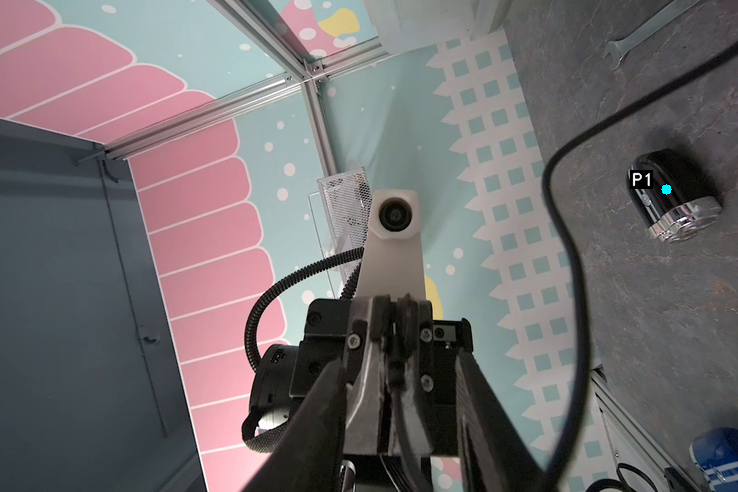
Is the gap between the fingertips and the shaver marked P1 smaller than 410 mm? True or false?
true
